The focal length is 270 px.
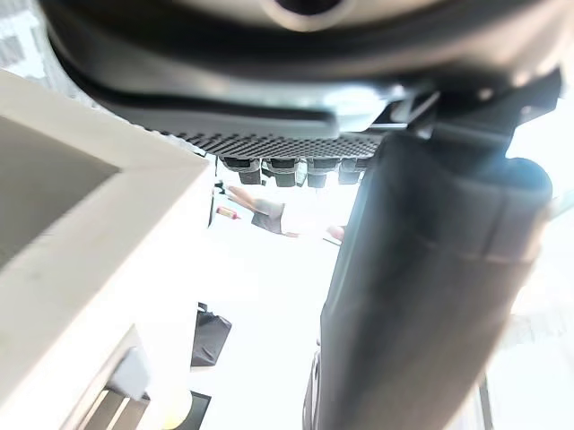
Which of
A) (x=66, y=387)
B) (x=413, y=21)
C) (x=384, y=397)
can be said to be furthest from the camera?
(x=66, y=387)

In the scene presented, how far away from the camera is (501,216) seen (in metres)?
0.042

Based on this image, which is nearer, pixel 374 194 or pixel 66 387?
pixel 374 194

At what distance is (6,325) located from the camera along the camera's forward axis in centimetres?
14.0

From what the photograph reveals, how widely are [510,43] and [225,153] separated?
0.083 meters

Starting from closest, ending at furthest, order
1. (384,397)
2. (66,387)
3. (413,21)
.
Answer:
1. (413,21)
2. (384,397)
3. (66,387)

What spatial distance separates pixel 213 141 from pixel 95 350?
0.649ft

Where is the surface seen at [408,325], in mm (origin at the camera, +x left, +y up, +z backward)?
(-21, -19, -52)

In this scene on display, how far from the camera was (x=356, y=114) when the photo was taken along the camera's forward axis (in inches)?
2.00

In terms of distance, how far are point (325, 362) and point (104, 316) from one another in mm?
180

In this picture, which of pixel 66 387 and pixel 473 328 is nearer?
pixel 473 328

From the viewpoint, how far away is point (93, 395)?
0.218 metres

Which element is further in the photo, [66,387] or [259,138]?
[66,387]

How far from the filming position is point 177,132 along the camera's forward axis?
61 mm

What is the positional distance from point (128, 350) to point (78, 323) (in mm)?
119

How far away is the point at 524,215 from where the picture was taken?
0.041 m

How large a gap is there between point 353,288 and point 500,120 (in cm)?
4.1

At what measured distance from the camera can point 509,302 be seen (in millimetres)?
47

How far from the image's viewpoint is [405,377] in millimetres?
55

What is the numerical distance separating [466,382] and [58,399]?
22.5 centimetres

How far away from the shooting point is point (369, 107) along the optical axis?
0.049 meters

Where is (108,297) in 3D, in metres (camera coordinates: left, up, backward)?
(0.124, -0.045, -0.174)

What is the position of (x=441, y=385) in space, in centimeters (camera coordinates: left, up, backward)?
(-2.9, -3.2, -5.6)
